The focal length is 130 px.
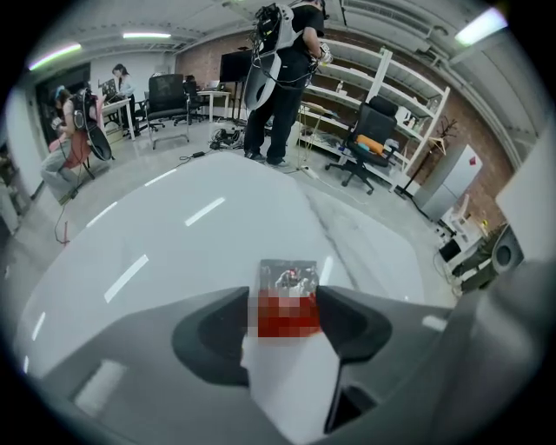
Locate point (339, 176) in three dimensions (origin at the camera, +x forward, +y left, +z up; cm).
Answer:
(155.1, -72.6, 59.8)

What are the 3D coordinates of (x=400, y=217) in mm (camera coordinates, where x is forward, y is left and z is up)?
(1294, -1462, 61)

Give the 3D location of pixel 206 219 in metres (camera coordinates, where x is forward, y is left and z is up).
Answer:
(0.146, 0.093, 0.004)

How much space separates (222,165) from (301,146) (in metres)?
2.28

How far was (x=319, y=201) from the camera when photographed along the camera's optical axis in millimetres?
229

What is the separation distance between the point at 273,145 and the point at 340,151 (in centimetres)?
142.0

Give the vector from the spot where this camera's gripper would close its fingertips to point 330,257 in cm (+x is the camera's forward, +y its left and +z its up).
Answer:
(4.2, -5.1, 1.0)

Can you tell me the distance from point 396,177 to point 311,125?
1859mm

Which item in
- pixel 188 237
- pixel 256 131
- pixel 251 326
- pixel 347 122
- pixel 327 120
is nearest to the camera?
pixel 251 326

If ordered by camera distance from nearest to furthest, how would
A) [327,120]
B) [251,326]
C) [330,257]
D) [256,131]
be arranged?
[251,326], [330,257], [256,131], [327,120]

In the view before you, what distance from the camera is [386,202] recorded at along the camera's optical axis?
4.774ft

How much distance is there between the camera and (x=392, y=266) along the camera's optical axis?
0.16m

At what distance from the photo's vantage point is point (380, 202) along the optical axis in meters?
1.39

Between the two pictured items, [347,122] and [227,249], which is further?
[347,122]

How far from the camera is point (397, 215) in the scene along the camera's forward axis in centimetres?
130.9

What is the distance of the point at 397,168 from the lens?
165.5 centimetres

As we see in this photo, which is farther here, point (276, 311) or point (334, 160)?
point (334, 160)

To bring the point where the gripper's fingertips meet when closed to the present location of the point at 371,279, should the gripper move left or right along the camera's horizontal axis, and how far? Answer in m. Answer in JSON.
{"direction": "right", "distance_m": 0.106}

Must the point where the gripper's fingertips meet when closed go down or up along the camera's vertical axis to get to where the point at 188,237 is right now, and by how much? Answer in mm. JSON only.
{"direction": "up", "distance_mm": 37}

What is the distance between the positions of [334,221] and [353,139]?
1.77 m

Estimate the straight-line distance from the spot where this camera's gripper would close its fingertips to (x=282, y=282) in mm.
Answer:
9

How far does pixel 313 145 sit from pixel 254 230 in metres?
2.75

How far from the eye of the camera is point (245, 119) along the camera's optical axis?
102.20 inches

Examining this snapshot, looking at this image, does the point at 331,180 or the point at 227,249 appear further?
the point at 331,180

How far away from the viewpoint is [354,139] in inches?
54.00

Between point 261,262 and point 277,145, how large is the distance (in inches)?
45.83

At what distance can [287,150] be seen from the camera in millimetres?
1759
